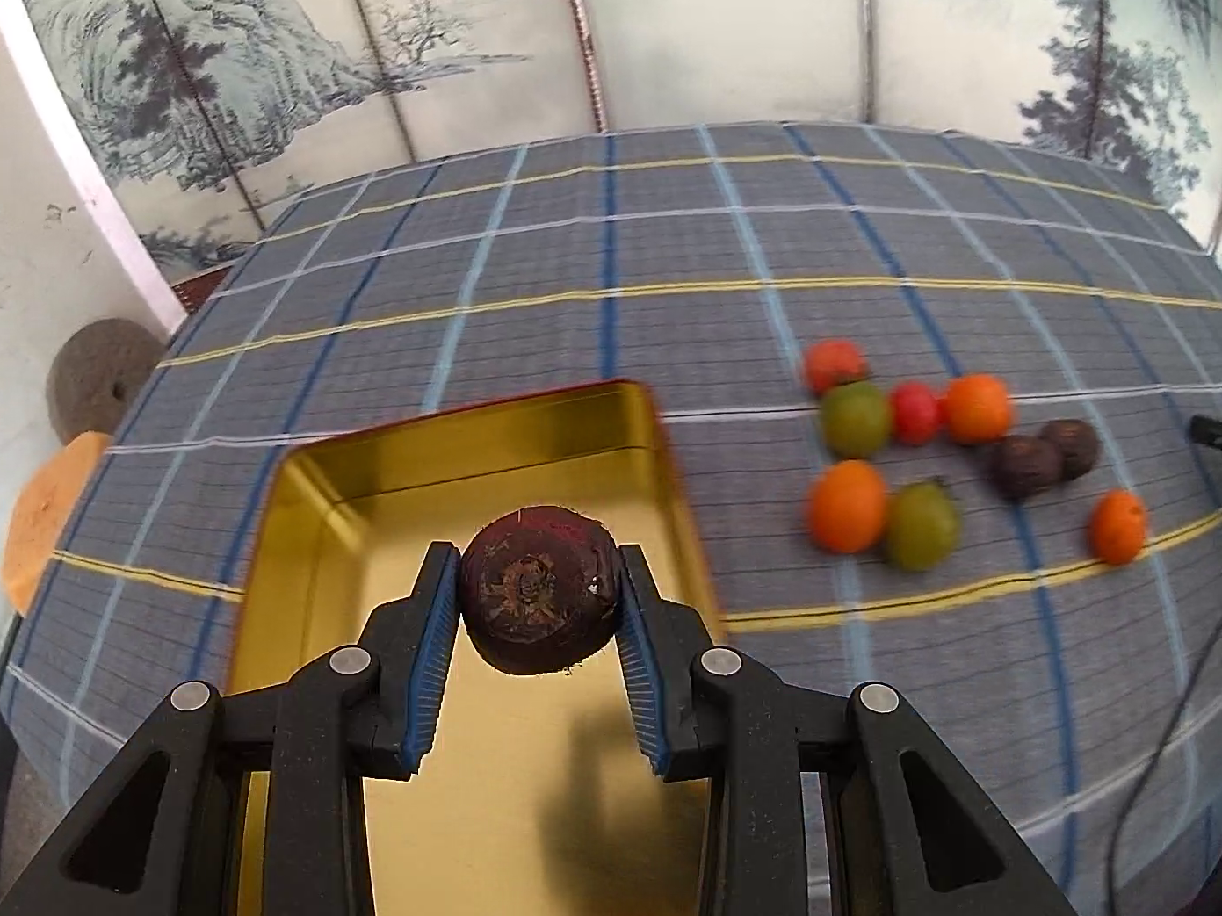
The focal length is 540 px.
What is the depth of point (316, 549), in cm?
25.2
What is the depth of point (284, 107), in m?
1.033
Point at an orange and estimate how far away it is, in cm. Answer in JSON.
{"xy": [849, 494], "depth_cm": 18.6}
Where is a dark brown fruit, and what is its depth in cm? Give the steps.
Pixel: (537, 585)
Edge pixels: (458, 590), (618, 590)
Size in the image = 618 - 458 = 160 px
Real size ≈ 3.1 cm
Depth = focal length * real size / size in the image = 540 * 3.1 / 160 = 10.5 cm
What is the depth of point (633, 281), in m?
0.354
